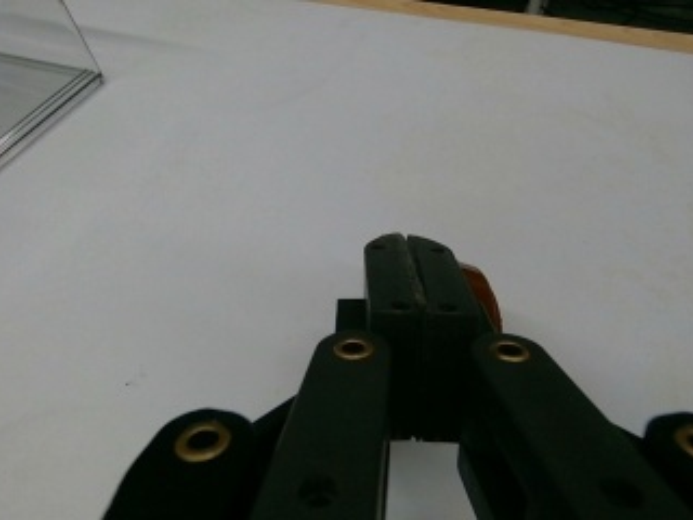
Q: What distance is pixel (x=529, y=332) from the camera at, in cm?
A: 17.5 cm
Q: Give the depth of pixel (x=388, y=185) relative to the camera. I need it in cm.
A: 22.6 cm
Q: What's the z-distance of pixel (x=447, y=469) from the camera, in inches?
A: 5.9 in
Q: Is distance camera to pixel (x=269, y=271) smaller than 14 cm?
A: no
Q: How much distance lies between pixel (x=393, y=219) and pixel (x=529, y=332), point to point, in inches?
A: 3.0 in
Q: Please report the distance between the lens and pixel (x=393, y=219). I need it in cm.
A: 21.4 cm
